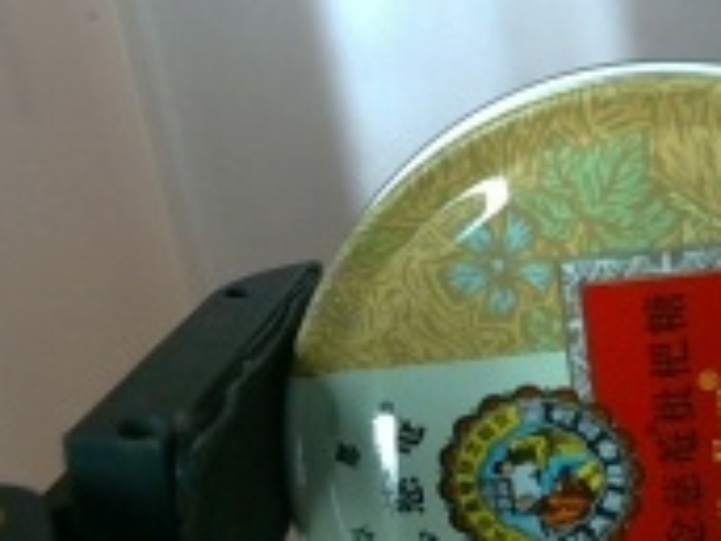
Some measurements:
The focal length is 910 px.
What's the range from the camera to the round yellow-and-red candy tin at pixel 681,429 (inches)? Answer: 2.6 inches
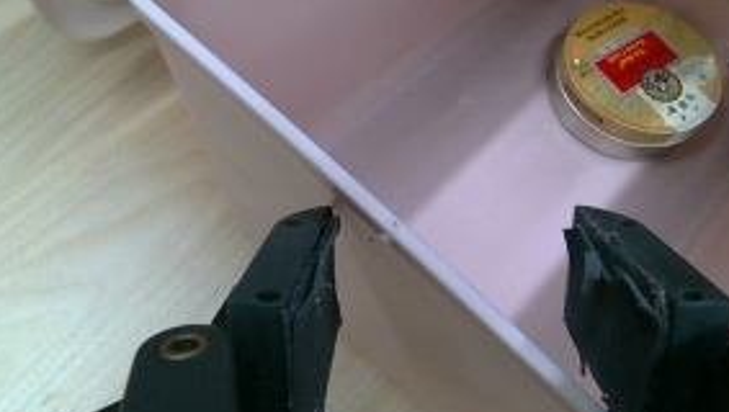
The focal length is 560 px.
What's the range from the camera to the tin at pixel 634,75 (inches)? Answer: 9.0 inches
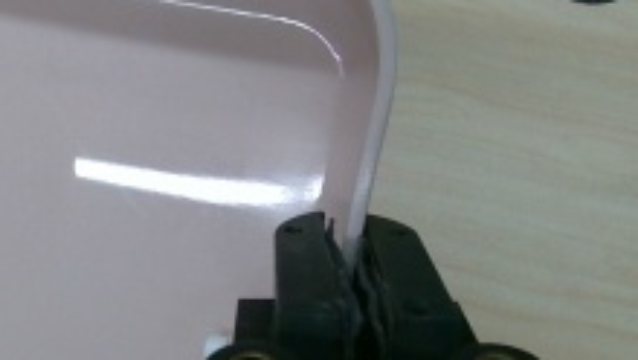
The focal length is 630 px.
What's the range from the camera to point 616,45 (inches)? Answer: 10.5 inches
